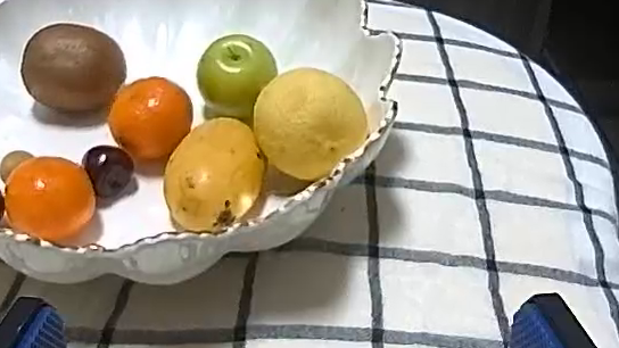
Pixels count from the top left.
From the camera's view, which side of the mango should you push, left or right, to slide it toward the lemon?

left

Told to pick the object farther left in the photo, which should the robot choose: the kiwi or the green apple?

the kiwi

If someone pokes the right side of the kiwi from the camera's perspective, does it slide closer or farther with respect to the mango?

farther

